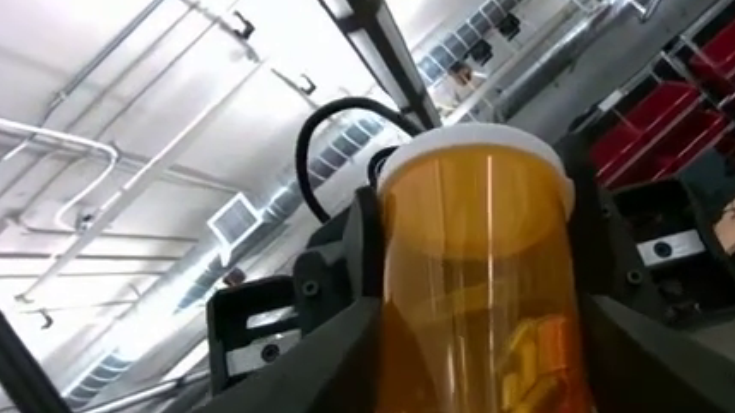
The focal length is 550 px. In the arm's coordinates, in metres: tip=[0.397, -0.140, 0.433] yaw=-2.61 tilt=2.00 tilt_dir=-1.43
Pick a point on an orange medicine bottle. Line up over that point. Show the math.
Orange medicine bottle: pixel (480, 333)
Going straight down, the gripper lands at: (480, 318)
Gap right in the picture ≈ -0.002 m
Gap up in the picture ≈ -0.014 m
Picture right, in the arm's axes = (cos(yaw), sin(yaw)) = (cos(-2.61), sin(-2.61)) = (-0.862, -0.507)
Picture up, in the arm's axes = (-sin(yaw), cos(yaw)) = (0.507, -0.862)
Move = gap right × picture right + gap up × picture up = -0.002 × (-0.862, -0.507) + (-0.014) × (0.507, -0.862) = (-0.005, 0.013) m
Goal = tip + move = (0.397, -0.140) + (-0.005, 0.013) = (0.392, -0.127) m
Distance to move = √((-0.005)² + 0.013²) = 0.014 m
Already lined up (within 0.02 m)? 0.014 < 0.02, so yes
